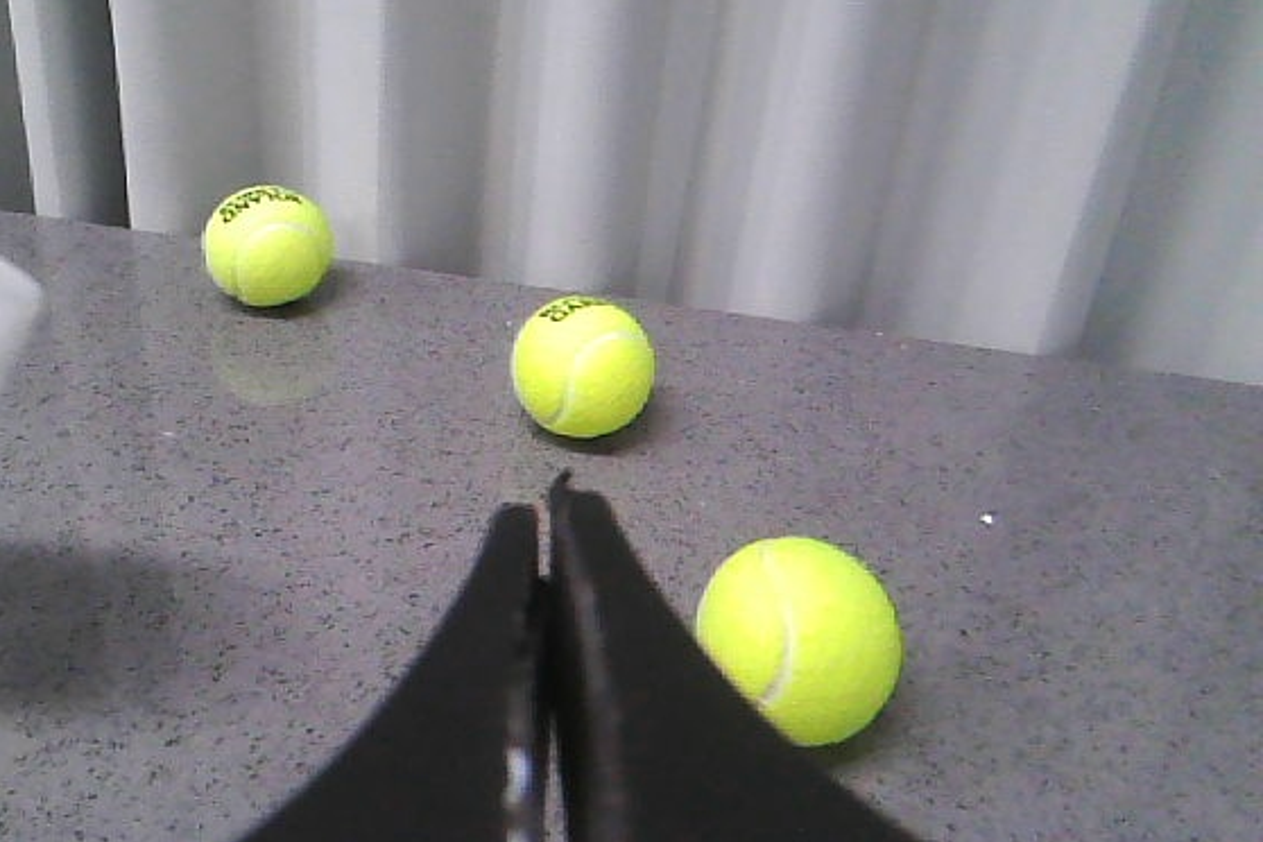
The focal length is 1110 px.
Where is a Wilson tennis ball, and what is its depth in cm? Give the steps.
Pixel: (270, 236)
Endpoints: (204, 246), (331, 246)
Apparent size = 331 - 204 = 127 px
Actual size ≈ 6.7 cm
Depth = focal length × actual size / apparent size = 1110 × 6.7 / 127 = 58.6 cm
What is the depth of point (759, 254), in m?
0.671
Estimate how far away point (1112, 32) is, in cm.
57.3
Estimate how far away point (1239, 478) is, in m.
0.546
